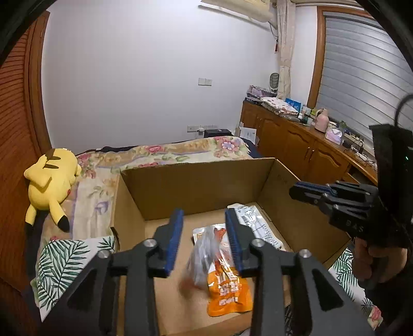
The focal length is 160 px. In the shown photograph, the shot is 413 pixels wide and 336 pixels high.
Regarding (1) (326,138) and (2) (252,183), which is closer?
(2) (252,183)

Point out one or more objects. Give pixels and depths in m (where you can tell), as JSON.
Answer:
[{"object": "wooden cabinet", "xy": [297, 145], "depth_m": 1.345}, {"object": "blurred orange snack packet", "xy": [227, 287]}, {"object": "open cardboard box", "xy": [196, 181], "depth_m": 0.281}, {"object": "white printed packet", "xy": [258, 225], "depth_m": 0.297}, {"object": "silver packet", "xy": [206, 233]}, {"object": "yellow plush toy", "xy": [51, 178]}]

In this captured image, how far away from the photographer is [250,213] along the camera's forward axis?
0.32 meters

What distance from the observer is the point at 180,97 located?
1.67 m

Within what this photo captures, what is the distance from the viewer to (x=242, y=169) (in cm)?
30.2

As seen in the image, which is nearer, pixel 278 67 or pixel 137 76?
pixel 137 76

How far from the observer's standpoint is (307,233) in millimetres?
235

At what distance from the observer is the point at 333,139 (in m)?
1.06

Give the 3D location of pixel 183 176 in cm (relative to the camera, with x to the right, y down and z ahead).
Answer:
(-3.6, 0.7, 26.6)

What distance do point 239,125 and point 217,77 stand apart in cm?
75.7

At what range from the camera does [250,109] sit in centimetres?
189.2

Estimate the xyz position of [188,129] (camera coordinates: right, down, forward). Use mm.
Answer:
(-215, -543, 1951)

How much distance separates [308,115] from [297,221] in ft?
5.49

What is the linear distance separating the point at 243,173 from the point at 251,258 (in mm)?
249

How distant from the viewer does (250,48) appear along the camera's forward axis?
153.8cm

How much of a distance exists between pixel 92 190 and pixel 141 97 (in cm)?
122.1

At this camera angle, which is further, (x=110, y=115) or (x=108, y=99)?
(x=110, y=115)

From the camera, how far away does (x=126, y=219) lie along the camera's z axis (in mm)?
194
